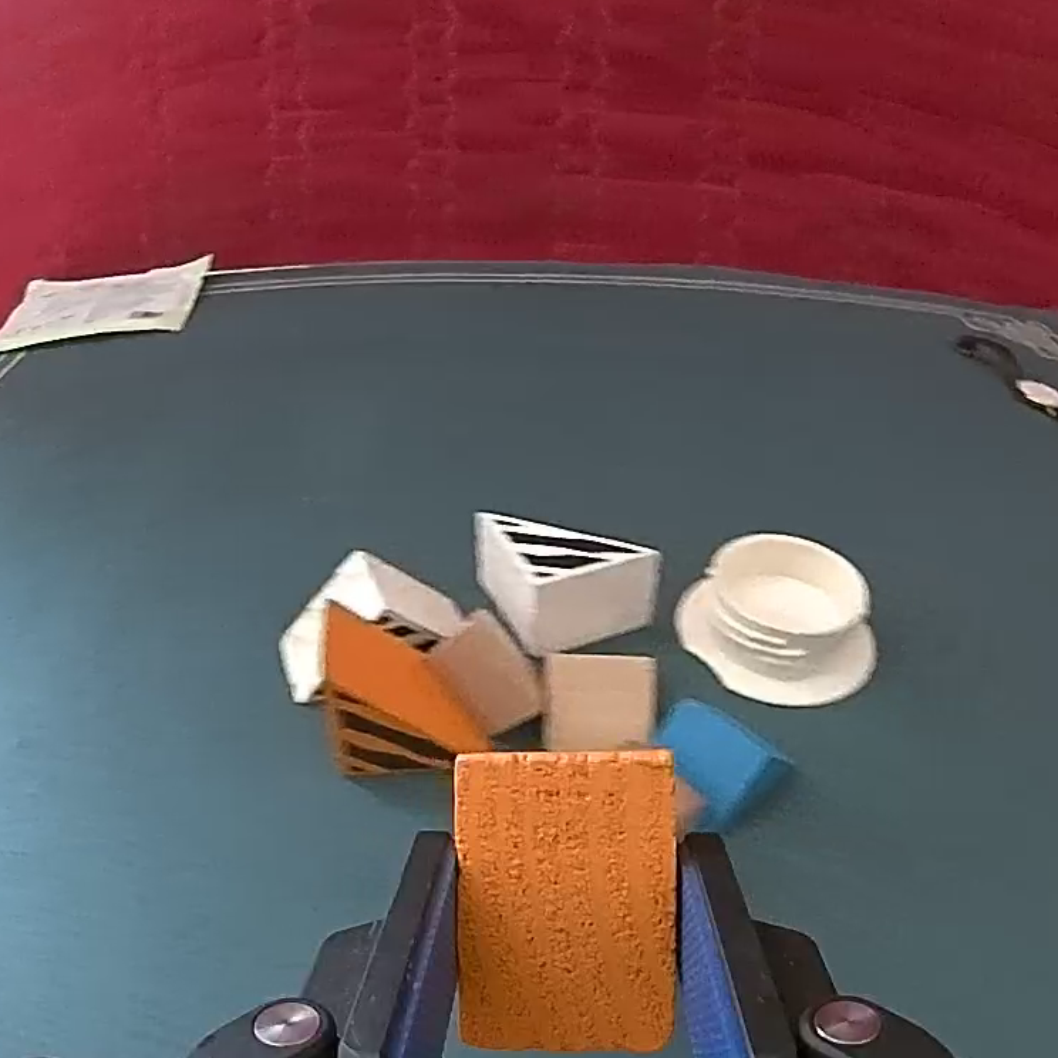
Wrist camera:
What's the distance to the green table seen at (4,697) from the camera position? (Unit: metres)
About 0.242 m from the camera.

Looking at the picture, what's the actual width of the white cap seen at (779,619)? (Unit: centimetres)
6.3 cm or so.

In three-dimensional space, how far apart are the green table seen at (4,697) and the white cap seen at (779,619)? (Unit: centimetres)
The distance is about 24.9 cm.

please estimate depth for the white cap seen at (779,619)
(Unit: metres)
That's 0.261 m.

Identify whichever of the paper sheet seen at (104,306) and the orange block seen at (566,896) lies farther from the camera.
The paper sheet, it's more distant.

